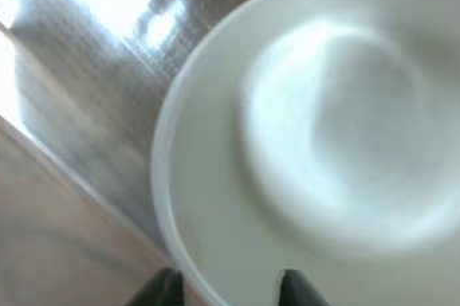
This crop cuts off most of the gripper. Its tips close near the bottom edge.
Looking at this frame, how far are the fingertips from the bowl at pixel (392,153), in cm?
9.1

